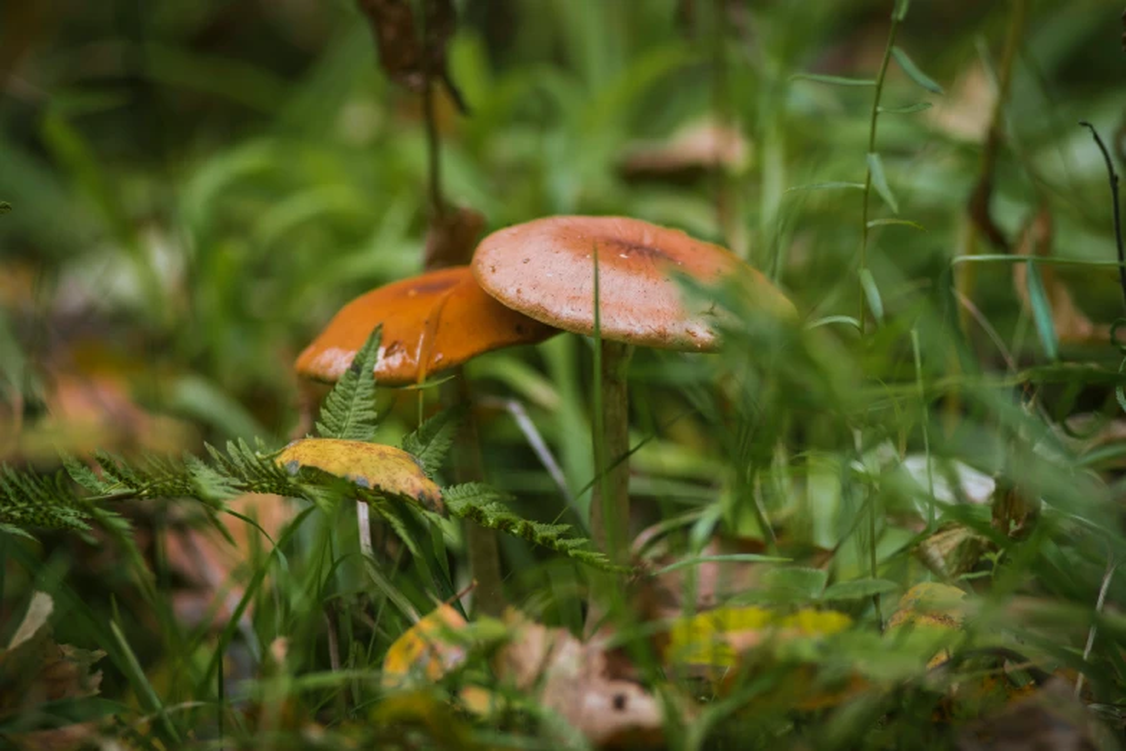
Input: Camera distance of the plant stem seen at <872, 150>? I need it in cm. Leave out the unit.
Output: 28.6
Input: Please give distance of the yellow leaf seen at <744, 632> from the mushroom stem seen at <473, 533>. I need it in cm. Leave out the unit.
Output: 9.3
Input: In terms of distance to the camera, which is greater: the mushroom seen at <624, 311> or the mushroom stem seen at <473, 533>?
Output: mushroom stem
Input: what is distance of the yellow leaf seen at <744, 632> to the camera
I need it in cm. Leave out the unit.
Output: 23.5
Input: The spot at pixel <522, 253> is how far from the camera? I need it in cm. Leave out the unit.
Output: 28.0
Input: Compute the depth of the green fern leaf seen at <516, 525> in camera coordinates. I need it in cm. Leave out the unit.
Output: 24.7
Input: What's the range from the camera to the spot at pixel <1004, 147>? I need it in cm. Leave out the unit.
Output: 38.1
